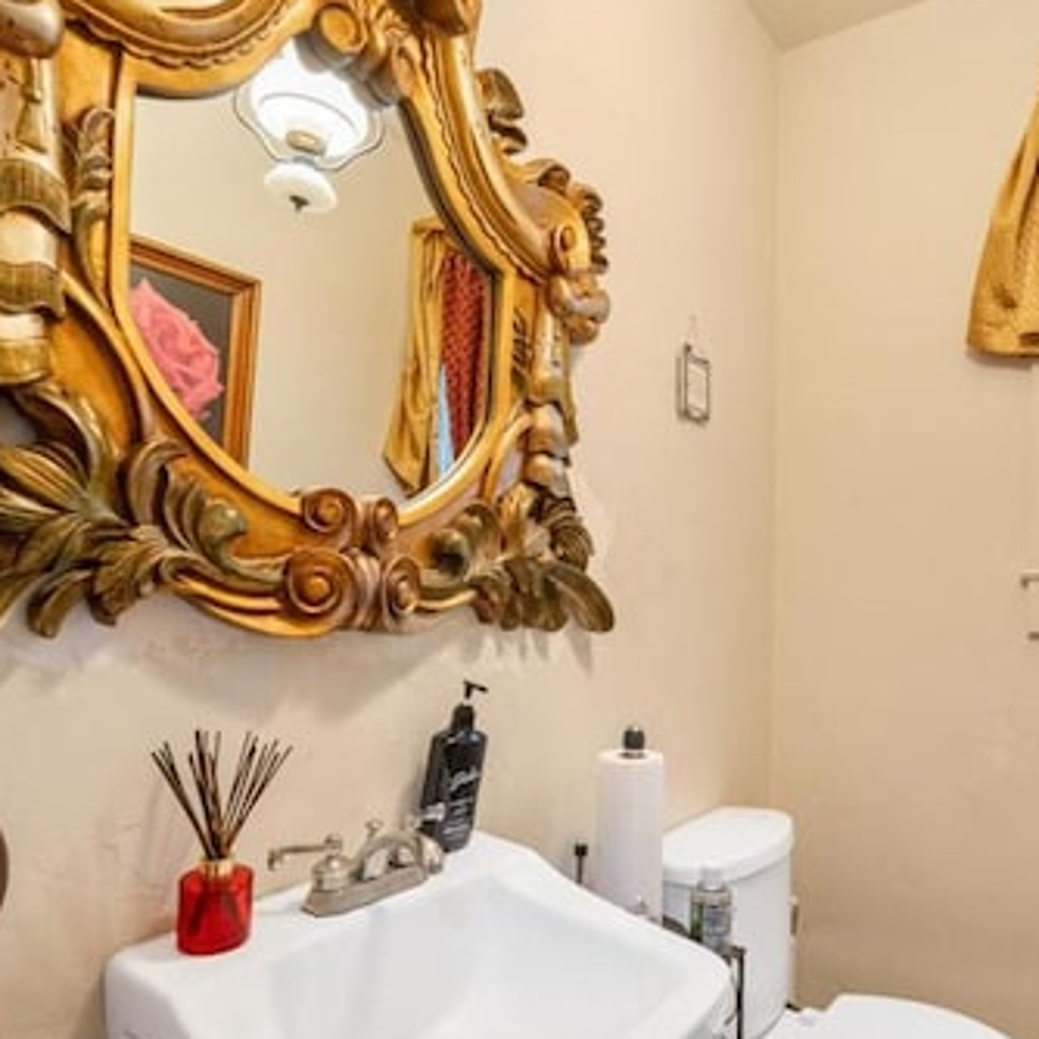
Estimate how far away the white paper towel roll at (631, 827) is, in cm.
131.9
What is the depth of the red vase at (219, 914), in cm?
82.1
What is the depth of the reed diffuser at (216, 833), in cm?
84.4
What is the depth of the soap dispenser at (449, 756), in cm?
111.9
